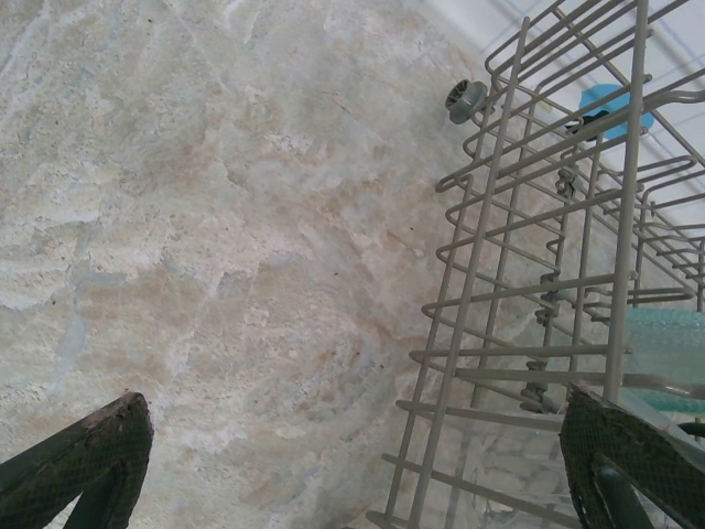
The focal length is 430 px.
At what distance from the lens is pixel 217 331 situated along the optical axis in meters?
0.239

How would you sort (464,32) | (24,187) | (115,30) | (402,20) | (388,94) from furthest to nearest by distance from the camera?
(464,32), (402,20), (388,94), (115,30), (24,187)

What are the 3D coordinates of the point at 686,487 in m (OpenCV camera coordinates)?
(0.049, 0.032, 0.062)

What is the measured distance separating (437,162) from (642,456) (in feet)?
0.990

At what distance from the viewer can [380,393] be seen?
281 millimetres

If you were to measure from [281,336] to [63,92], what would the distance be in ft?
0.576

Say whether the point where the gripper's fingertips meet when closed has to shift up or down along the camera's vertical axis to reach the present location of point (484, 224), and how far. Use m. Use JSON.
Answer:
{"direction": "up", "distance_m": 0.056}

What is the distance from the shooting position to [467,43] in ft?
1.373

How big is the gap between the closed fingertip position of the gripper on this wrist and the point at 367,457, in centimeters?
19.2

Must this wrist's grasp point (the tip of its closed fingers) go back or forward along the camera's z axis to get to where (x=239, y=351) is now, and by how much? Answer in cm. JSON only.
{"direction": "forward", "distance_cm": 14.7}

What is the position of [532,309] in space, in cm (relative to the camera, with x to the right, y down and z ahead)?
(15.5, 3.6, 36.7)

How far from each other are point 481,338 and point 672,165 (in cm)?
36.3

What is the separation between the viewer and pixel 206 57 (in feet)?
0.879

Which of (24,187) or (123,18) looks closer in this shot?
(24,187)

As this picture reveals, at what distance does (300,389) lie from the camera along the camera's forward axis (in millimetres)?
255

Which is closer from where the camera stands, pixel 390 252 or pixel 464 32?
pixel 390 252

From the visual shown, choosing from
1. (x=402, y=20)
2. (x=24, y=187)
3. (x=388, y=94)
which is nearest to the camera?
(x=24, y=187)

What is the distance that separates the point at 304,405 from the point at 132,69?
0.217 metres

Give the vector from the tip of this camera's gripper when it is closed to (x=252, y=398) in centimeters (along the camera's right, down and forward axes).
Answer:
(-5.6, 4.1, 14.5)

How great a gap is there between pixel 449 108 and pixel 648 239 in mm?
242

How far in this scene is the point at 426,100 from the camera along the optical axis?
1.171 ft

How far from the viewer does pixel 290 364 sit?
0.838 feet

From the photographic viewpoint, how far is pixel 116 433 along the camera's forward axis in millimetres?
82

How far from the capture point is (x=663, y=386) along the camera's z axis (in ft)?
0.947

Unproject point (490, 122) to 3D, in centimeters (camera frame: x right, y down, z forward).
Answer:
(11.8, -12.2, 36.5)

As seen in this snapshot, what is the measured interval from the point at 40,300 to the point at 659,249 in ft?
1.665

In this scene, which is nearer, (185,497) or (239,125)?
(185,497)
